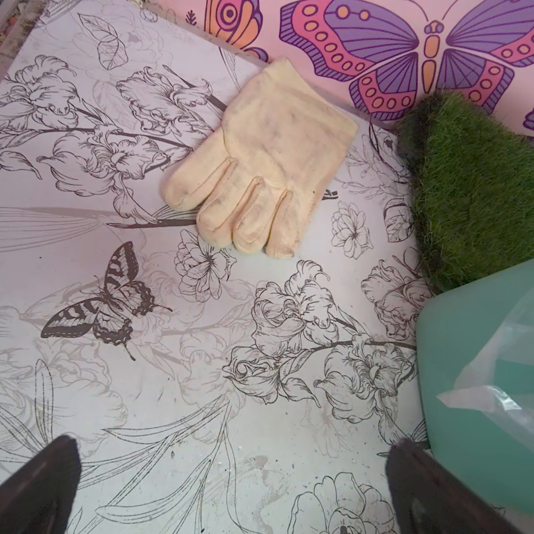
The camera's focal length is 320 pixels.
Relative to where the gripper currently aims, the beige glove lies 1.2 inches to the right and 1.4 inches up.
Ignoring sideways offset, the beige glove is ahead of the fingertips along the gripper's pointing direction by 10.9 inches.
